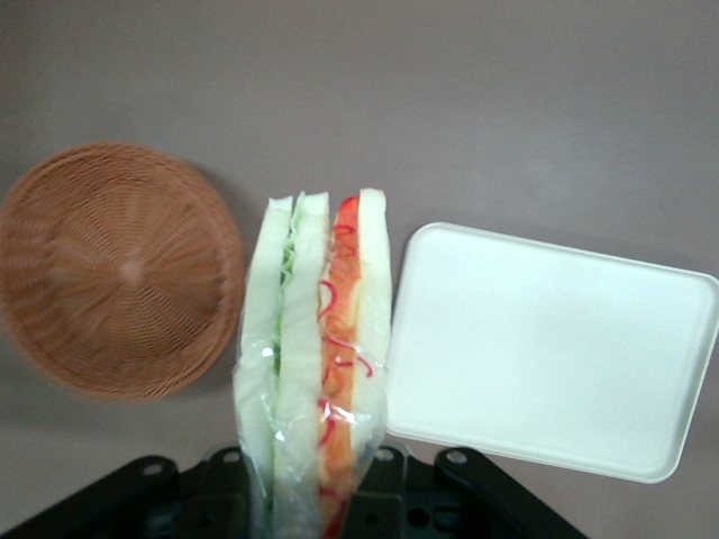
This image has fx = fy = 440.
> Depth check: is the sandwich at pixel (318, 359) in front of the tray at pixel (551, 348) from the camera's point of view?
yes
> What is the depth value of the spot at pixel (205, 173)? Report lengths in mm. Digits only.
522
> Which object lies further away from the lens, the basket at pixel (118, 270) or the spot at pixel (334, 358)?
basket at pixel (118, 270)
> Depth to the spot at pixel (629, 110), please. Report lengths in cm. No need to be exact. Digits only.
50
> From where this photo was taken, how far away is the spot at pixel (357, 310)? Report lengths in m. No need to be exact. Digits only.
0.12
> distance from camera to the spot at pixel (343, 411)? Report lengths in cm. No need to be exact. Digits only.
11
